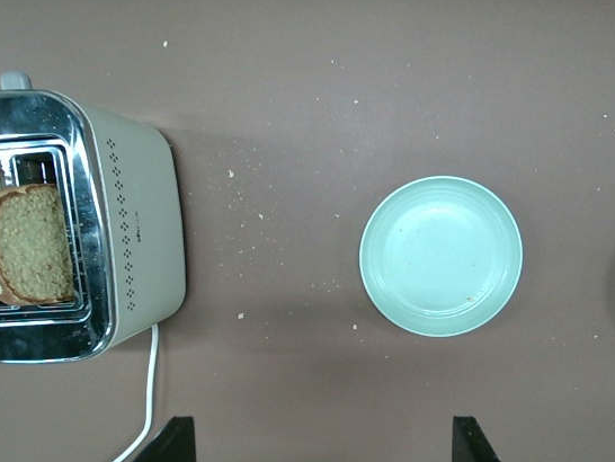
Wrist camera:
<question>Based on the wrist camera, what up or down move of the end effector aligns it with the mint-green plate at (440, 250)?</question>
<answer>up by 4.1 cm</answer>
<question>What's the depth to the toaster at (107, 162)?</question>
<answer>40.2 cm</answer>
<question>Robot, how far forward along the gripper's axis is the bread slice at (29, 260) from your fingertips?</question>
<answer>21.4 cm</answer>
<question>Going 59 cm along the direction the fingers point: short of the mint-green plate still?</question>
<answer>no</answer>
